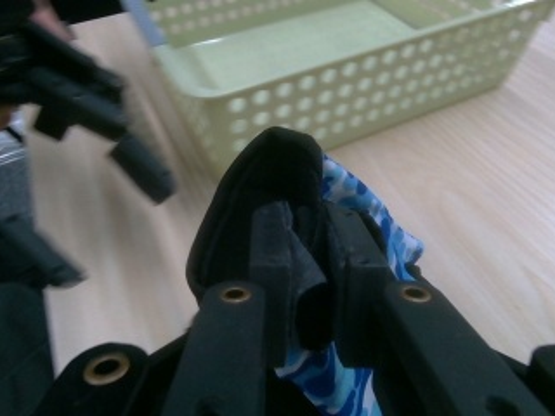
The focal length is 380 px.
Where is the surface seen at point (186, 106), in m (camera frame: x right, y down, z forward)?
(-0.066, -0.073, 0.271)

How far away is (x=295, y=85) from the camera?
21.8 centimetres

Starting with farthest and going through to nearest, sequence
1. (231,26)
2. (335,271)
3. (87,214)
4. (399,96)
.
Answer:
(231,26), (399,96), (87,214), (335,271)

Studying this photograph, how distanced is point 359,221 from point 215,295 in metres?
0.042

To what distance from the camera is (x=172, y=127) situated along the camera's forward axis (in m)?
0.302

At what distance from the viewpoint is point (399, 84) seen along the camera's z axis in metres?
0.262

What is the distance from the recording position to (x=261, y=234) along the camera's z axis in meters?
0.085

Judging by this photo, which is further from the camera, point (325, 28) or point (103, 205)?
point (325, 28)

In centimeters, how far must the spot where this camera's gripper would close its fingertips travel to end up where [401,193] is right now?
17.0

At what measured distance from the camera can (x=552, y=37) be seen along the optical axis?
0.385m

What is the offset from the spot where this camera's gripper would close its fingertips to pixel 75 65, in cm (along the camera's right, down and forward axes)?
(-10.6, -7.8, 7.1)

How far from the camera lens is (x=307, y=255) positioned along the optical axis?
0.087 m

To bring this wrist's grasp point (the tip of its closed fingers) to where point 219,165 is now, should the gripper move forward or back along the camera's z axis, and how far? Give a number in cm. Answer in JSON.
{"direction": "forward", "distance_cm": 13.7}

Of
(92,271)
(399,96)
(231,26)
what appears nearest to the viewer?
(92,271)

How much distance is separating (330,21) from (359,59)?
8.22 inches

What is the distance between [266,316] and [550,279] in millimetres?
224

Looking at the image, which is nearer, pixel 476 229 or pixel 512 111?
pixel 476 229

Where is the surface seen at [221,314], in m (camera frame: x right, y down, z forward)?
(-0.009, 0.018, 0.063)

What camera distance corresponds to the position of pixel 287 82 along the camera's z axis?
0.698 ft

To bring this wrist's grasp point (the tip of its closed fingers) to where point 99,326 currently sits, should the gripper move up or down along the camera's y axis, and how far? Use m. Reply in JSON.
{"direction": "down", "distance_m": 0.059}

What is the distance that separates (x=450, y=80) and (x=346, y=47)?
12.3cm

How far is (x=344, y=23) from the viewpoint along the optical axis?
402 mm

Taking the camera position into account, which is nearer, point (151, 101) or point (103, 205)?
point (103, 205)

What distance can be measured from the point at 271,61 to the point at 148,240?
0.216 m

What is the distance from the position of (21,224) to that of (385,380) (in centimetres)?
14.9

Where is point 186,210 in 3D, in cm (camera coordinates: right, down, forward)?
(-6.1, 0.2, 25.2)

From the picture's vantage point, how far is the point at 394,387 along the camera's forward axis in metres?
0.064
